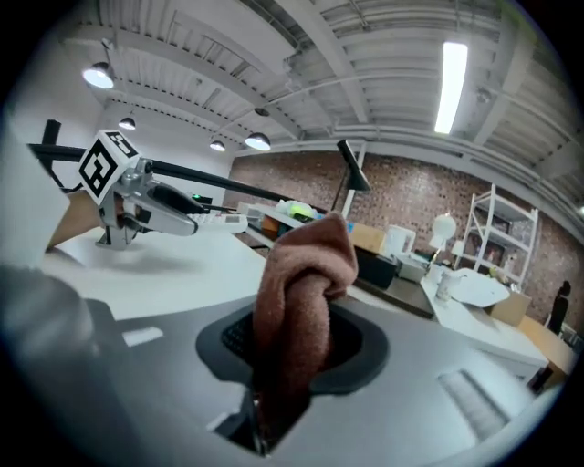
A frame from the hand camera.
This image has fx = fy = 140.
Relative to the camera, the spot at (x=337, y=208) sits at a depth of two hundred sixty-eight centimetres.
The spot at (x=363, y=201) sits two hundred thirty-five centimetres from the camera.
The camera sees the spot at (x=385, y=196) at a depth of two hundred eleven centimetres.
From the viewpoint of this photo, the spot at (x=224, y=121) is three hundred thirty-four centimetres away.
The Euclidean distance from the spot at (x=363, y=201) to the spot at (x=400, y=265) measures two hundred eleven centimetres.
